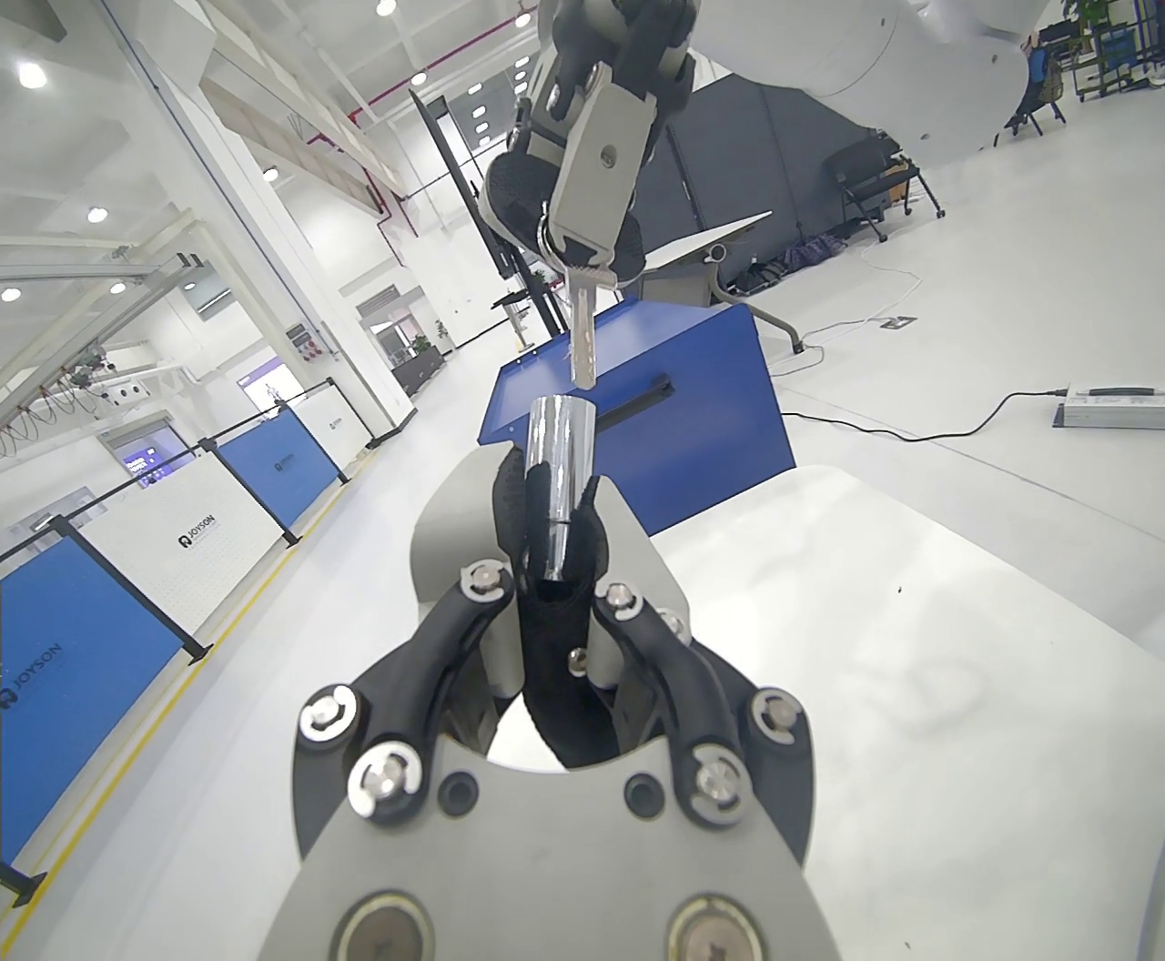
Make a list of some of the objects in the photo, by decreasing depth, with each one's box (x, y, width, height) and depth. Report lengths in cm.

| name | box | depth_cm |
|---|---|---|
| white barrier panel | [294, 387, 77, 83] | 520.7 |
| blue barrier panel | [219, 410, 118, 118] | 418.0 |
| black folding chair | [825, 134, 121, 108] | 337.1 |
| gray partition panel | [634, 75, 235, 207] | 331.3 |
| white barrier panel | [82, 456, 199, 177] | 297.4 |
| blue metal box | [479, 300, 316, 234] | 61.6 |

